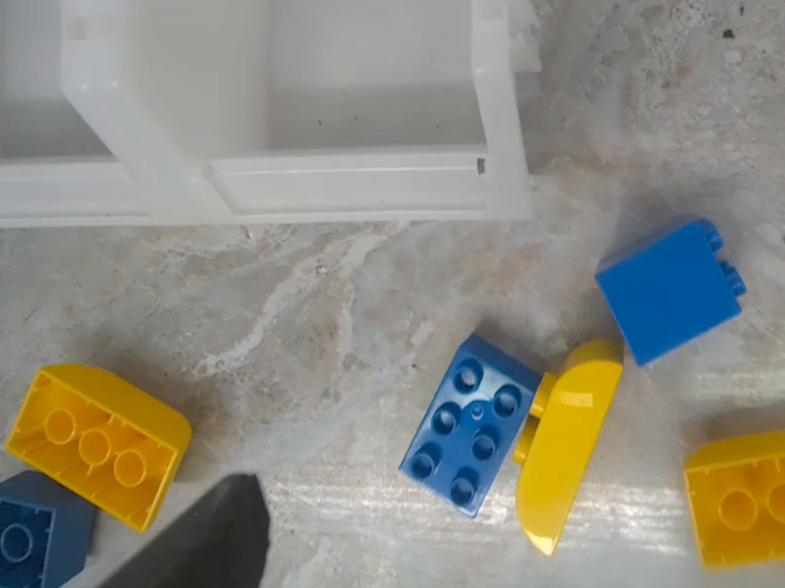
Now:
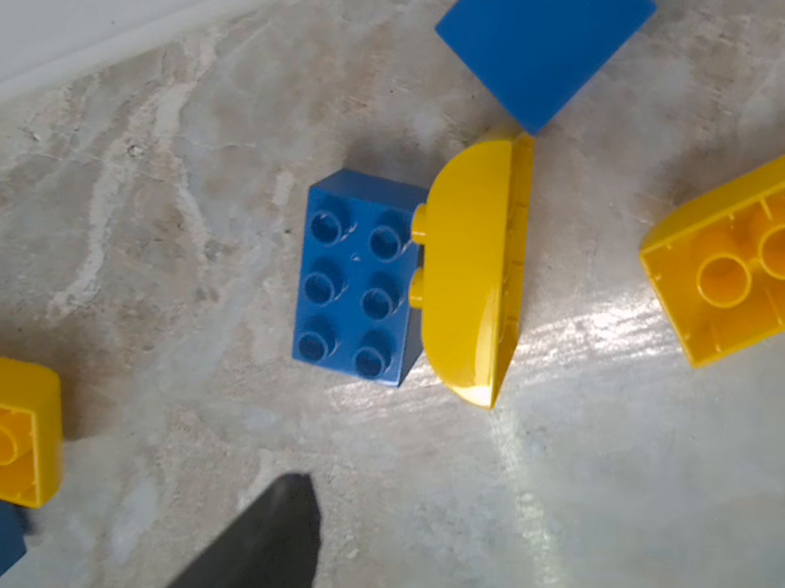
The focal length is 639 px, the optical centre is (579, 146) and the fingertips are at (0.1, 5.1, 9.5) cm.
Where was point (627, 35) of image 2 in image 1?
[718, 321]
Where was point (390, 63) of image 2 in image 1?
[532, 271]
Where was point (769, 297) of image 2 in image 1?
[765, 532]
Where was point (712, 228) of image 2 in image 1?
[738, 468]
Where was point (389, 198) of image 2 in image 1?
[509, 370]
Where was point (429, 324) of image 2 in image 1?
[524, 480]
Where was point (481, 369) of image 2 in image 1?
[556, 528]
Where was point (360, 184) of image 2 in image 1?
[487, 351]
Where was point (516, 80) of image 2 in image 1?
[640, 329]
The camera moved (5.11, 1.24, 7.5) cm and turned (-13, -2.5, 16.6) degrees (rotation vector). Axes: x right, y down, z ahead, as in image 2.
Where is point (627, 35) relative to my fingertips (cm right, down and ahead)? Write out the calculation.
Same point in image 1: (718, 321)
Lens distortion: small
Corrected for the turn = (718, 321) rotated by (13, 2.5, -16.6) degrees = (766, 125)
Parallax in x = 766 - 627 = 139 px
Pixels from centre = 766 - 579 = 187 px
Depth = (focal length · move right - pixels from centre · move ahead) / parallax = (639 · 5.11 - 187 · 7.5) / 139 = (3265.29 - 1402.5) / 139 = 1862.79 / 139 = 13.4 cm
Right of the camera = (x - centre x) · depth / focal length = (627 - 579) · 13.4 / 639 = 1.0 cm
Down from the camera = (y - centre y) · depth / focal length = (35 - 146) · 13.4 / 639 = -2.3 cm
From the fingertips = (right, down, depth) - fingertips = (1.0, -2.3, 13.4) - (0.1, 5.1, 9.5) = (0.9, -7.4, 3.9) cm
Between the fingers? no
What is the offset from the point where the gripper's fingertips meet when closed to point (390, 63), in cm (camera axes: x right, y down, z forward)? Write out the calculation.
Same point in image 1: (532, 271)
Lens distortion: small
Corrected for the turn = (532, 271) rotated by (13, 2.5, -16.6) degrees = (577, 130)
Parallax in x = 577 - 390 = 187 px
Pixels from centre = 577 - 579 = -2 px
Depth = (focal length · move right - pixels from centre · move ahead) / parallax = (639 · 5.11 - (-2) · 7.5) / 187 = (3265.29 - (-15)) / 187 = 3280.29 / 187 = 17.5 cm
Right of the camera ≈ -5.2 cm
Down from the camera ≈ -2.1 cm
From the fingertips = (right, down, depth) - fingertips = (-5.2, -2.1, 17.5) - (0.1, 5.1, 9.5) = (-5.3, -7.2, 8.0) cm
Between the fingers? no
